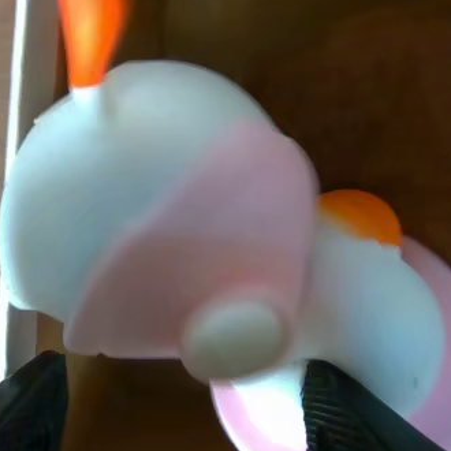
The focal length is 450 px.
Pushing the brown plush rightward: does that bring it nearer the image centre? No
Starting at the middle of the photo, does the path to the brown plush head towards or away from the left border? Away from
